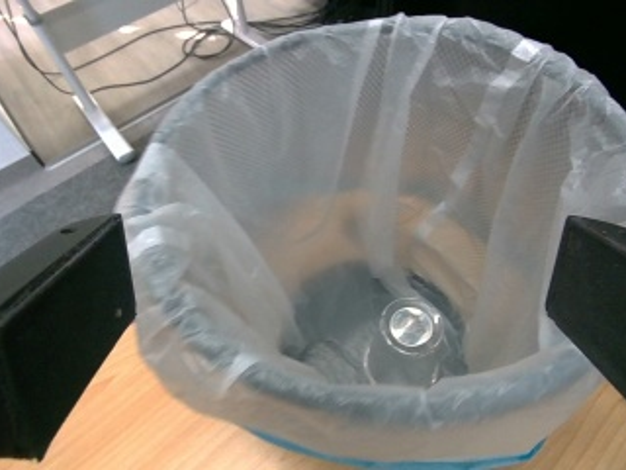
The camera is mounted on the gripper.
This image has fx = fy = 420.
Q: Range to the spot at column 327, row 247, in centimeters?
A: It's 40 cm away.
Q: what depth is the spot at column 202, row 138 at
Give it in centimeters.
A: Estimated at 24 cm.
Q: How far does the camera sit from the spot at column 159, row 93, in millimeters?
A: Around 1741 mm.
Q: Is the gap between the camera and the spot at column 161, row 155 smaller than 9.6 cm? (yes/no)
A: No
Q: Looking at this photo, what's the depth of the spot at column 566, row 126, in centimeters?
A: Somewhere near 22 cm.
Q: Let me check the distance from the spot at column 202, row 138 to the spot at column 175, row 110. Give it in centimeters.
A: About 2 cm apart.
